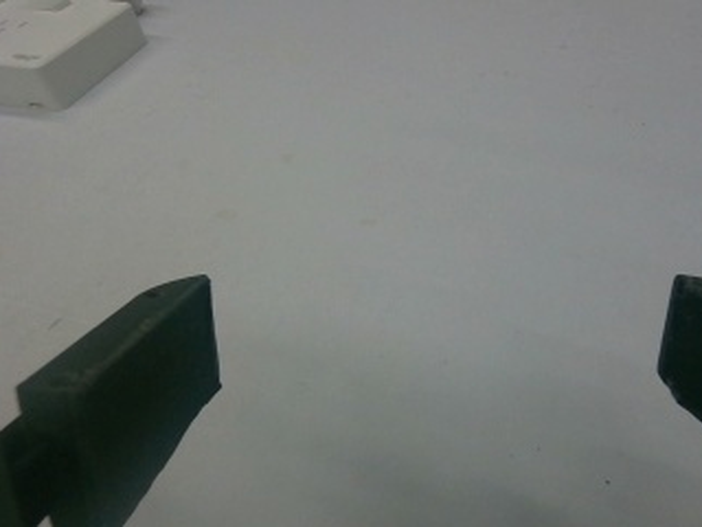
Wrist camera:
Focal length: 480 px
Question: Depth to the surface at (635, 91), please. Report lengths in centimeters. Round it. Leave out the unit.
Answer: 25

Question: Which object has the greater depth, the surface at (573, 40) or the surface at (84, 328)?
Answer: surface at (573, 40)

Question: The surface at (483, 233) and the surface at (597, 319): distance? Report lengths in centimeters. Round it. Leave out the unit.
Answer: 5

